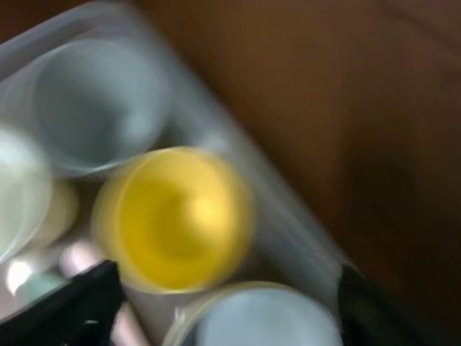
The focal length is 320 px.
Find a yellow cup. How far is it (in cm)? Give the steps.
Location: (174, 217)
Endpoints: (173, 148), (173, 292)
Apparent size = 292 - 148 = 144 px
Physical size ≈ 7.6 cm
Distance from the camera = focal length · physical size / apparent size = 320 · 7.6 / 144 = 16.9 cm
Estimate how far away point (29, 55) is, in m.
0.27
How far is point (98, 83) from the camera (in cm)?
19.4
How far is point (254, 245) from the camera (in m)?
0.26
